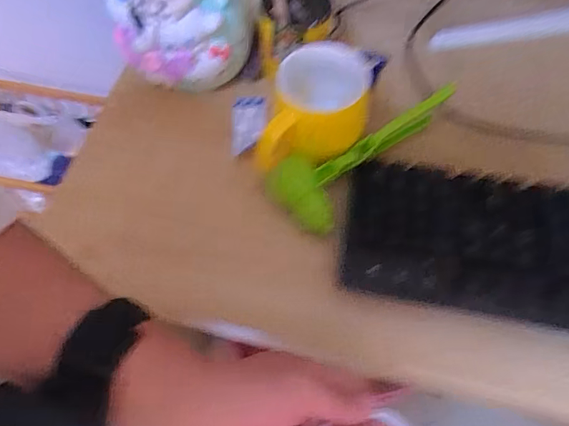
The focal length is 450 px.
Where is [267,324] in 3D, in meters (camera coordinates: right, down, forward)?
(-0.015, 0.097, 0.393)

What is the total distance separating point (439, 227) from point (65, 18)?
93.1cm

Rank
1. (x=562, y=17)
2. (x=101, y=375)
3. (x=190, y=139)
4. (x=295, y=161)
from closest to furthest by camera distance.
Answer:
(x=101, y=375) → (x=295, y=161) → (x=190, y=139) → (x=562, y=17)

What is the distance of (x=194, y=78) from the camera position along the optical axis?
46.2 cm

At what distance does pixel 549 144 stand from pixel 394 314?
8.57 inches

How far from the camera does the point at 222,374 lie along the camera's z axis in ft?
0.872

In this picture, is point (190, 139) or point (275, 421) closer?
point (275, 421)

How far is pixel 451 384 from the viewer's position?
1.189 ft

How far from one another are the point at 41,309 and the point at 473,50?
507mm

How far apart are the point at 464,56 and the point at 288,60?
0.762ft

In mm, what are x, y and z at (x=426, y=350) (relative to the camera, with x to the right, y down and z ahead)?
(114, 111, 372)

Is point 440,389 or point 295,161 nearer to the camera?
point 440,389

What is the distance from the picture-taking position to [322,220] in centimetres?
41.0

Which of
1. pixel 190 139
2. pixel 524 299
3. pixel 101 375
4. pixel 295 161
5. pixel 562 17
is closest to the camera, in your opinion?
pixel 101 375

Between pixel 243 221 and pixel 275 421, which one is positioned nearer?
pixel 275 421

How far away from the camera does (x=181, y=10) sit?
0.411m

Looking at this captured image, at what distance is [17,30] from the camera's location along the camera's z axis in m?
1.007

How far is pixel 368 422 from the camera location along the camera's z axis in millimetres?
287

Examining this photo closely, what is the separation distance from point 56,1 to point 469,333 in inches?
38.62

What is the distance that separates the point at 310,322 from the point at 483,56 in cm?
36.4

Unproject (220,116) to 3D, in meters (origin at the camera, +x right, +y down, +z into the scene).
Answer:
(-0.069, -0.104, 0.485)

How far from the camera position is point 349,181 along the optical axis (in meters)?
0.430

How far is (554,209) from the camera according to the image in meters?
0.395
